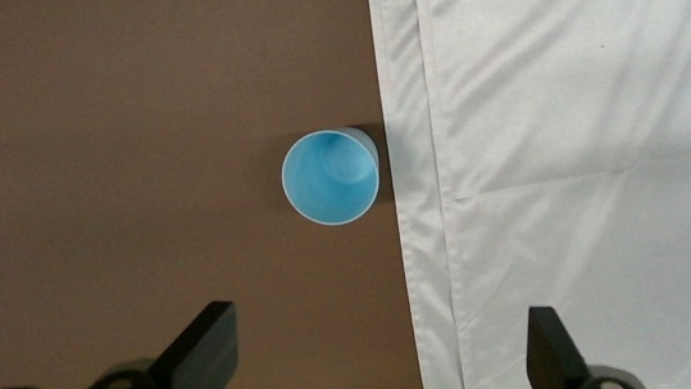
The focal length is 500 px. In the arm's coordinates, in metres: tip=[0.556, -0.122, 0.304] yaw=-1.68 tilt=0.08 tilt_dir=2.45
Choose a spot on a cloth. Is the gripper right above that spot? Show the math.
Cloth: pixel (596, 5)
Where the gripper would land: (417, 157)
Error right in the picture ≈ 0.160 m
Error up in the picture ≈ 0.133 m
Picture right, in the arm's axes = (cos(yaw), sin(yaw)) = (cos(-1.68), sin(-1.68)) = (-0.109, -0.994)
Picture up, in the arm's axes = (-sin(yaw), cos(yaw)) = (0.994, -0.109)
Move = error right × picture right + error up × picture up = 0.160 × (-0.109, -0.994) + 0.133 × (0.994, -0.109) = (0.115, -0.174) m
New position = tip + move = (0.556, -0.122) + (0.115, -0.174) = (0.671, -0.296) m
Length of the move = √(0.115² + (-0.174)²) = 0.209 m
Lined up (within 0.02 m)? 0.209 ≥ 0.02, so no
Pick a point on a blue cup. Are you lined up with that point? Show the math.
Blue cup: pixel (331, 166)
Where the gripper would land: (417, 157)
Error right in the picture ≈ -0.081 m
Error up in the picture ≈ -0.008 m
Picture right, in the arm's axes = (cos(yaw), sin(yaw)) = (cos(-1.68), sin(-1.68)) = (-0.109, -0.994)
Picture up, in the arm's axes = (-sin(yaw), cos(yaw)) = (0.994, -0.109)
Move = error right × picture right + error up × picture up = -0.081 × (-0.109, -0.994) + (-0.008) × (0.994, -0.109) = (0.001, 0.081) m
New position = tip + move = (0.556, -0.122) + (0.001, 0.081) = (0.557, -0.041) m
Length of the move = √(0.001² + 0.081²) = 0.081 m
Lined up (within 0.02 m)? 0.081 ≥ 0.02, so no
